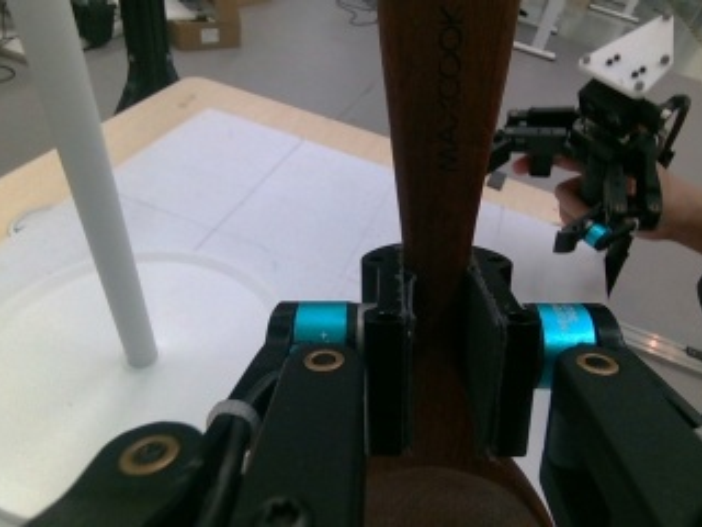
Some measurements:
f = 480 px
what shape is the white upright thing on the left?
long straight cylinder
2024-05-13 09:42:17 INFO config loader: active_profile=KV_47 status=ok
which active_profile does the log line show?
KV_47
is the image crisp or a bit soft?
a bit soft and grainy
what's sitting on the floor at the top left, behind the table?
a cardboard box
Judging by depth only, is the spot at pixel (312, 374) nearer to the viewer than the spot at pixel (281, 45)? Format: JSON
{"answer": true}
